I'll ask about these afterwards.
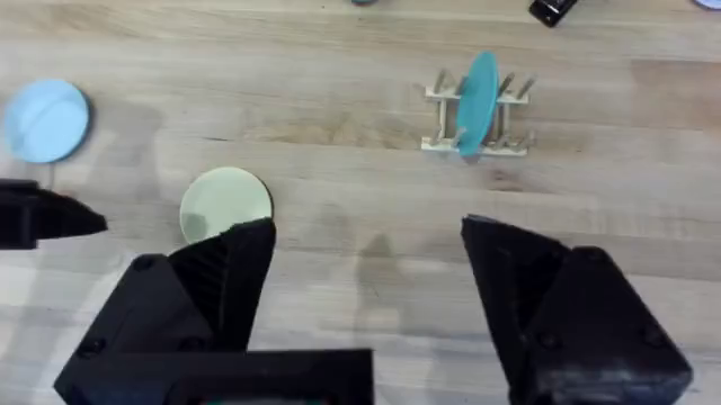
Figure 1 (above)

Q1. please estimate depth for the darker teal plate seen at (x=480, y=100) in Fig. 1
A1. 439 millimetres

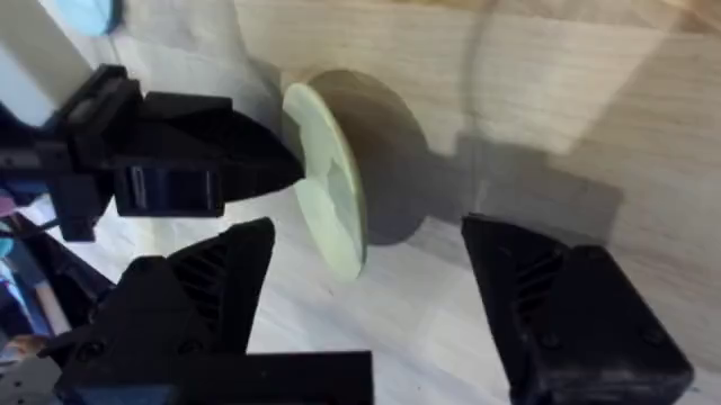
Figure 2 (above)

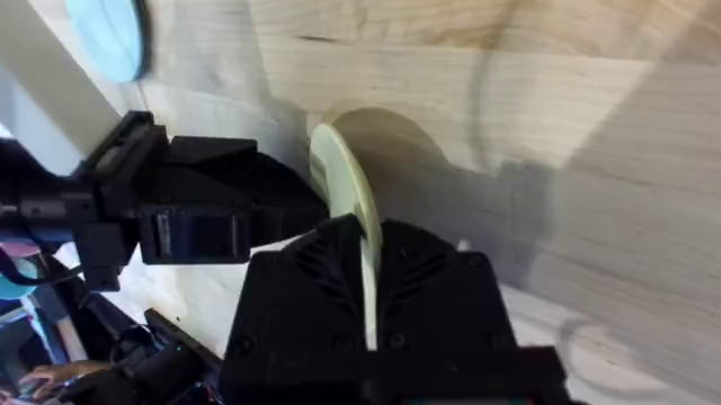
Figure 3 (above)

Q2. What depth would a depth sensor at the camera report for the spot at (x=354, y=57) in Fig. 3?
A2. 217 millimetres

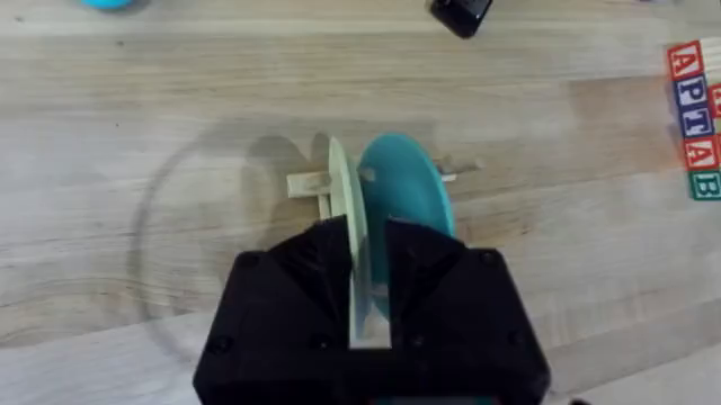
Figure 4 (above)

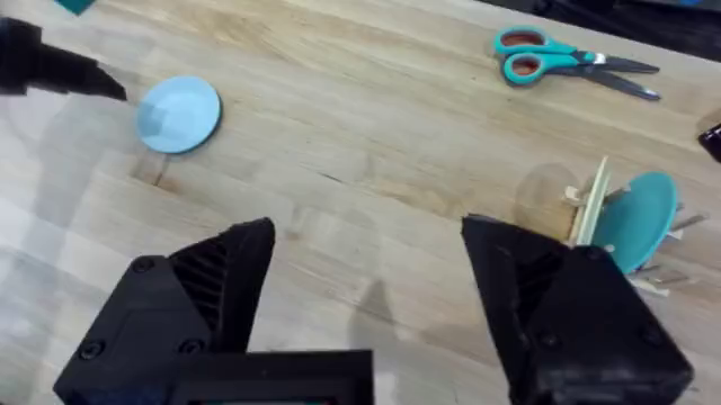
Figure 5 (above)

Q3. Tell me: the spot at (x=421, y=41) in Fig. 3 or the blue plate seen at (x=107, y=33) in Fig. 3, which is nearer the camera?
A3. the spot at (x=421, y=41) in Fig. 3

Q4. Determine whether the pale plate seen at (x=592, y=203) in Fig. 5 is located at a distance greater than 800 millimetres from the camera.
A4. nope

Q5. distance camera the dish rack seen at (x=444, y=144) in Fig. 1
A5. 503 millimetres

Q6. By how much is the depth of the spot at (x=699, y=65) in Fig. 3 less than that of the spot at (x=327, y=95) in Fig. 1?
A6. 399 millimetres

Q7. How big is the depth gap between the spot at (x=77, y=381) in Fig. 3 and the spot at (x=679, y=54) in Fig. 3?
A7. 328 millimetres

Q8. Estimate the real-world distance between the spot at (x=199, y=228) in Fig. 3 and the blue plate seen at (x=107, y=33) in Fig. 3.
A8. 254 millimetres

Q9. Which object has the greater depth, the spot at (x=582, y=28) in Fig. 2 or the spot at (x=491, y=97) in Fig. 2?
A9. the spot at (x=491, y=97) in Fig. 2

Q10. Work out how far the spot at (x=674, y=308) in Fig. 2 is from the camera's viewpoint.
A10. 181 millimetres

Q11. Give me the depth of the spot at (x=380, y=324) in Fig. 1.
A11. 488 millimetres

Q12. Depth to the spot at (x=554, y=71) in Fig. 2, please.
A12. 169 millimetres

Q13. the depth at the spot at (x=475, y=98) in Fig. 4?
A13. 339 millimetres

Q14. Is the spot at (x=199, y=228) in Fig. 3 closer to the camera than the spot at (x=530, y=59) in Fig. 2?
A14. nope

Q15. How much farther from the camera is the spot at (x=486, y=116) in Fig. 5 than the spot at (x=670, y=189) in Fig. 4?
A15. 121 millimetres

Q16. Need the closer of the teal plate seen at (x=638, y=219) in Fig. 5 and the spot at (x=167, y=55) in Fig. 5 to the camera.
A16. the teal plate seen at (x=638, y=219) in Fig. 5

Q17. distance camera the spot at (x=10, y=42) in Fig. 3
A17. 174 millimetres

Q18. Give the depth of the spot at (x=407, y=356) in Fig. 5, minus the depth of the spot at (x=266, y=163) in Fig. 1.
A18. -82 millimetres

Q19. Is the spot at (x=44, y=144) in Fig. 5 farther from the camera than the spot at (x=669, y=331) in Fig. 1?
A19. yep

